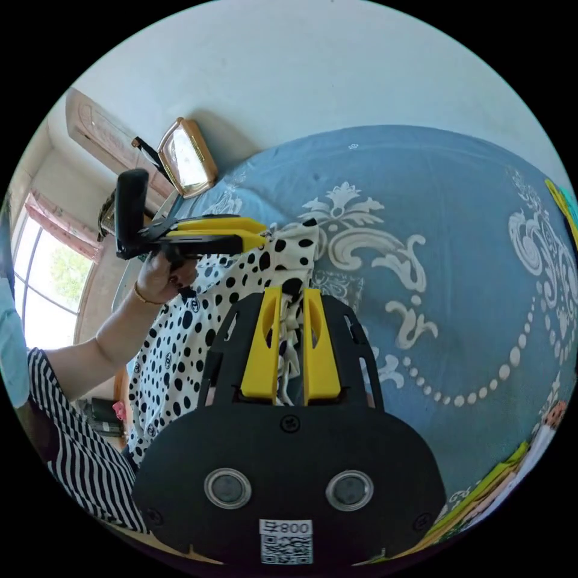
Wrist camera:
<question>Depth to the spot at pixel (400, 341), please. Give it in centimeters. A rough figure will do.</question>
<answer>15 cm</answer>
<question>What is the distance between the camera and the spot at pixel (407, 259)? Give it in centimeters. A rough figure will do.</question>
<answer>17 cm</answer>
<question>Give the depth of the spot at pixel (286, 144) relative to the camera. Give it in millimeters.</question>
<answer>436 mm</answer>
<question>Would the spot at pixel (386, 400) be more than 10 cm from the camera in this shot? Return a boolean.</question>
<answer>true</answer>
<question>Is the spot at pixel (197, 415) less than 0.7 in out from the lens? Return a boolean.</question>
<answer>false</answer>
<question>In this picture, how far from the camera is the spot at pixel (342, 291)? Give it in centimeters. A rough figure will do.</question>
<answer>20 cm</answer>
